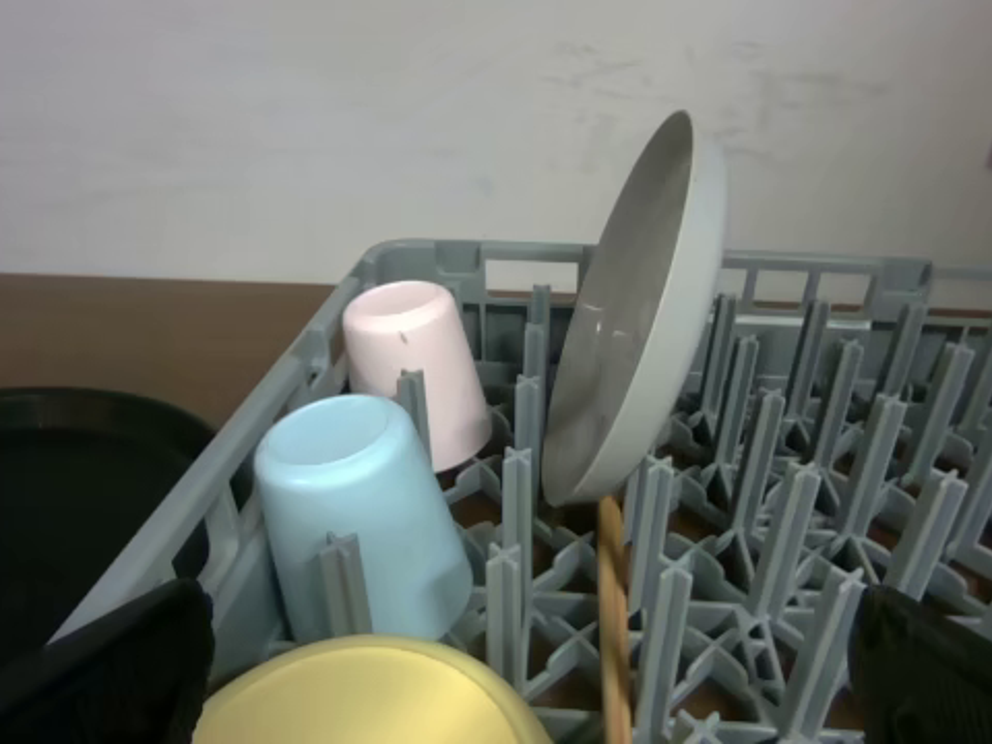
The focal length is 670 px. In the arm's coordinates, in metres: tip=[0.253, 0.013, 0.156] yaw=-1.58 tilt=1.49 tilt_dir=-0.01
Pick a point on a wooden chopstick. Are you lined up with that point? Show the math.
Wooden chopstick: pixel (612, 610)
Spot straight below the gripper: below the image
Offset right in the image ≈ 0.035 m
Offset up in the image ≈ 0.124 m
Image right, in the arm's axes = (cos(yaw), sin(yaw)) = (cos(-1.58), sin(-1.58)) = (-0.009, -1.000)
Image up, in the arm's axes = (-sin(yaw), cos(yaw)) = (1.000, -0.009)
Move = offset right × image right + offset up × image up = 0.035 × (-0.009, -1.000) + 0.124 × (1.000, -0.009) = (0.124, -0.036) m
Target = tip + move = (0.253, 0.013) + (0.124, -0.036) = (0.377, -0.023) m
Length of the move = √(0.124² + (-0.036)²) = 0.129 m
Lined up (within 0.02 m)? 0.129 ≥ 0.02, so no
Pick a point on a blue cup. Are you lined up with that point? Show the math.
Blue cup: pixel (358, 517)
Spot straight below the gripper: below the image
Offset right in the image ≈ -0.060 m
Offset up in the image ≈ 0.114 m
Image right, in the arm's axes = (cos(yaw), sin(yaw)) = (cos(-1.58), sin(-1.58)) = (-0.009, -1.000)
Image up, in the arm's axes = (-sin(yaw), cos(yaw)) = (1.000, -0.009)
Move = offset right × image right + offset up × image up = -0.060 × (-0.009, -1.000) + 0.114 × (1.000, -0.009) = (0.115, 0.059) m
Target = tip + move = (0.253, 0.013) + (0.115, 0.059) = (0.368, 0.072) m
Length of the move = √(0.115² + 0.059²) = 0.129 m
Lined up (within 0.02 m)? 0.129 ≥ 0.02, so no
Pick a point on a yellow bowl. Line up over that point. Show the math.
Yellow bowl: pixel (379, 697)
Spot straight below the gripper: below the image
Offset right in the image ≈ -0.041 m
Offset up in the image ≈ 0.052 m
Image right, in the arm's axes = (cos(yaw), sin(yaw)) = (cos(-1.58), sin(-1.58)) = (-0.009, -1.000)
Image up, in the arm's axes = (-sin(yaw), cos(yaw)) = (1.000, -0.009)
Move = offset right × image right + offset up × image up = -0.041 × (-0.009, -1.000) + 0.052 × (1.000, -0.009) = (0.052, 0.041) m
Target = tip + move = (0.253, 0.013) + (0.052, 0.041) = (0.305, 0.054) m
Length of the move = √(0.052² + 0.041²) = 0.066 m
Lined up to begin with (within 0.02 m)? 0.066 ≥ 0.02, so no
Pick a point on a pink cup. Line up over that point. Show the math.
Pink cup: pixel (441, 397)
Spot straight below the gripper: below the image
Offset right in the image ≈ -0.045 m
Offset up in the image ≈ 0.227 m
Image right, in the arm's axes = (cos(yaw), sin(yaw)) = (cos(-1.58), sin(-1.58)) = (-0.009, -1.000)
Image up, in the arm's axes = (-sin(yaw), cos(yaw)) = (1.000, -0.009)
Move = offset right × image right + offset up × image up = -0.045 × (-0.009, -1.000) + 0.227 × (1.000, -0.009) = (0.227, 0.043) m
Target = tip + move = (0.253, 0.013) + (0.227, 0.043) = (0.480, 0.056) m
Length of the move = √(0.227² + 0.043²) = 0.231 m
Lined up to begin with (within 0.02 m)? 0.231 ≥ 0.02, so no
